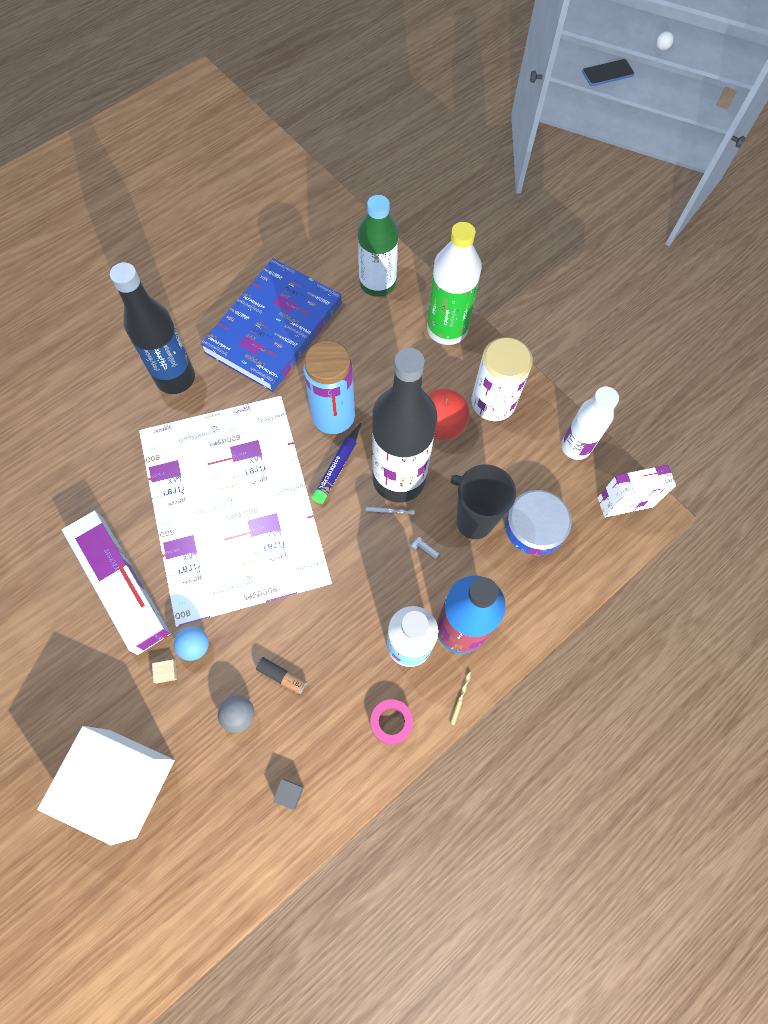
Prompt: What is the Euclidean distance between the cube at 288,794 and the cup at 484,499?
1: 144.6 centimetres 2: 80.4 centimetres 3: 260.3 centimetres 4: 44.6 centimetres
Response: 4

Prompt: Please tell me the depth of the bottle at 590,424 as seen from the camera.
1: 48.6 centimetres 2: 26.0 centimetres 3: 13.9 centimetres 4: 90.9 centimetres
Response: 4

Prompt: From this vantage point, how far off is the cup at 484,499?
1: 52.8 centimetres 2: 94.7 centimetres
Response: 2

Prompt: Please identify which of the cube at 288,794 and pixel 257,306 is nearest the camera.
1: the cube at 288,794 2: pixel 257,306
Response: 1

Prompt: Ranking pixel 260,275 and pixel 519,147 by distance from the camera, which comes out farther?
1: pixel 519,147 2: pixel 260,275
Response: 1

